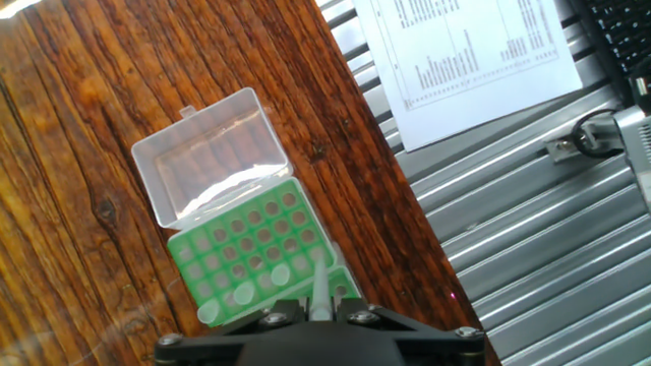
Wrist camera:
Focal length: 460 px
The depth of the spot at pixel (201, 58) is 51.8 centimeters.
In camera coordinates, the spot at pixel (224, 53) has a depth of 51.8 centimeters.
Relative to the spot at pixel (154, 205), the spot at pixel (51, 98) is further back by 11.2 centimeters.
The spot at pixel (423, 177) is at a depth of 53.2 centimeters.
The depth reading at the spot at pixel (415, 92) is 52.3 centimeters.
